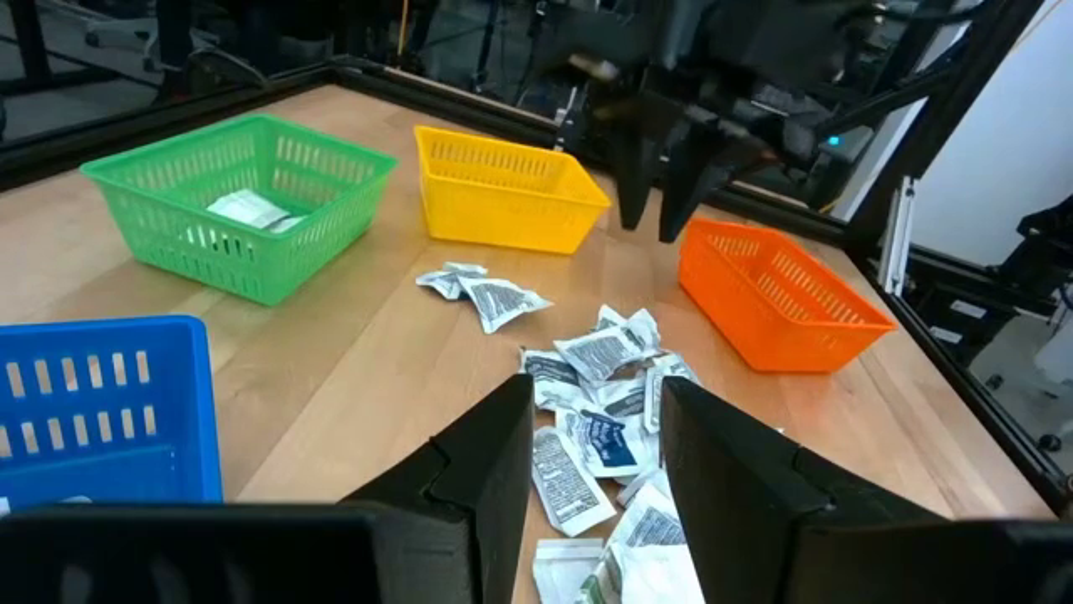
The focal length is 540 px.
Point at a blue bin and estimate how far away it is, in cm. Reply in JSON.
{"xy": [106, 380], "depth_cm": 19.7}
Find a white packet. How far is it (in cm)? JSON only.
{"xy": [579, 509], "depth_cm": 24.2}
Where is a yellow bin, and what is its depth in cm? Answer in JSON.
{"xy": [512, 195], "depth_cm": 41.0}
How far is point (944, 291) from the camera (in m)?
0.713
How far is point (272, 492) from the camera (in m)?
0.216
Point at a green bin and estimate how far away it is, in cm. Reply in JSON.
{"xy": [259, 153], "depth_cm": 39.8}
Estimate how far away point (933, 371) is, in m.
0.492
